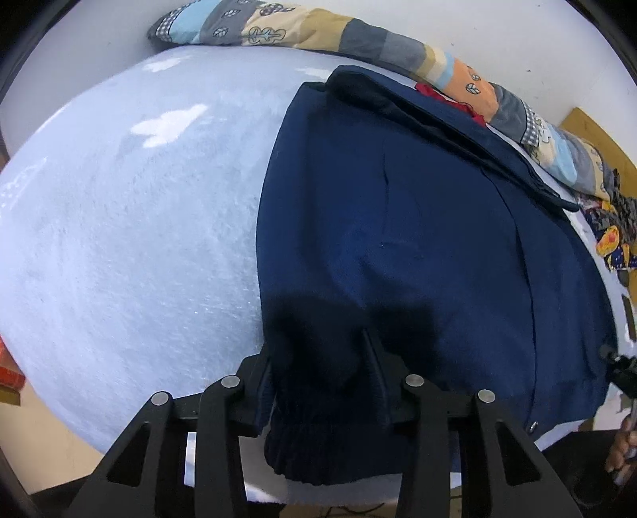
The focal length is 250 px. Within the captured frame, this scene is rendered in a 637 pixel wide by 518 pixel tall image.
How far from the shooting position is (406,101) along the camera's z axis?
21.8 centimetres

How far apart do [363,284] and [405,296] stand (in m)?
0.028

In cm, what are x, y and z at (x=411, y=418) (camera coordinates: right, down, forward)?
(2.7, 4.5, 6.1)

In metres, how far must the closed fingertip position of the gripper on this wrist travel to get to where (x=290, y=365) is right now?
0.028

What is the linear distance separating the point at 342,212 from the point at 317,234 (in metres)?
0.028

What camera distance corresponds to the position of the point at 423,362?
5.22 inches

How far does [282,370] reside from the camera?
104 mm

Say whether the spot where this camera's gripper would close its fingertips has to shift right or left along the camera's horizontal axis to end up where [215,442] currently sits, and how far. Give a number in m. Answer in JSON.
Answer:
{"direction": "left", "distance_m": 0.026}

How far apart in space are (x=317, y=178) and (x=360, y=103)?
5.61 inches

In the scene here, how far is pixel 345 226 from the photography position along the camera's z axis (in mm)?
162

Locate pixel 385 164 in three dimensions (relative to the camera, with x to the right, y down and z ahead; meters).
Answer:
(0.058, -0.092, 0.201)

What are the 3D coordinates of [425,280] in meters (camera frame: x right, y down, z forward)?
(0.070, 0.008, 0.155)

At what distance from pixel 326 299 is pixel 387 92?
0.240m

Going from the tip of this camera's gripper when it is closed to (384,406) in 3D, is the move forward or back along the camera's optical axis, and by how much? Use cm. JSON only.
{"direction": "back", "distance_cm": 6.2}

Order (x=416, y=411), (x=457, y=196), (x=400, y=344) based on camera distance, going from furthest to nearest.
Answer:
(x=457, y=196) → (x=400, y=344) → (x=416, y=411)

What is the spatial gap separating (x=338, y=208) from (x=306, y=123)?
0.102 m

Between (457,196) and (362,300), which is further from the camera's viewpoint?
(457,196)

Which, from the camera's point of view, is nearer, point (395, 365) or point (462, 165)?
point (395, 365)

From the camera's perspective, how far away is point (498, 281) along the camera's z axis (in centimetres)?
17.5

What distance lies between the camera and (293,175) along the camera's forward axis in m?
0.166

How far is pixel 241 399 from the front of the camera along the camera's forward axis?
6.8 centimetres

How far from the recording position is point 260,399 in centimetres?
7.0

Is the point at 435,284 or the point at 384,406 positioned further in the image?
the point at 435,284

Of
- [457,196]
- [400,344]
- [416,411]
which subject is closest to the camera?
[416,411]

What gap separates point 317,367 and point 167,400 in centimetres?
7.0

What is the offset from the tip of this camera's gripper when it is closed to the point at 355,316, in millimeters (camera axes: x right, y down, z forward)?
(19, -9, 1)

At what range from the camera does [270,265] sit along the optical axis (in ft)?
0.442
